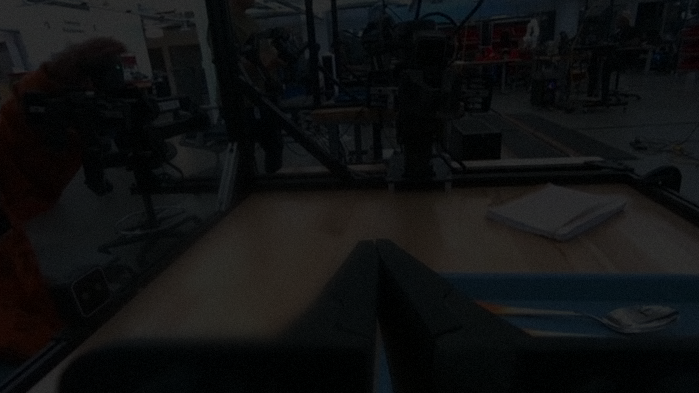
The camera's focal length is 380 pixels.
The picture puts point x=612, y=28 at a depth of 445.8 centimetres.
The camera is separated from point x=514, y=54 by 476.1 centimetres.
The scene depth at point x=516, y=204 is 60.5 centimetres.
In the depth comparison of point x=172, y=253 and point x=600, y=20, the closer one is point x=172, y=253.
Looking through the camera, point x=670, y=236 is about 49.9 centimetres away.
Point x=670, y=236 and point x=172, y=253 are 67.2 centimetres apart.
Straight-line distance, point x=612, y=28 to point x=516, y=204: 512.3 centimetres.
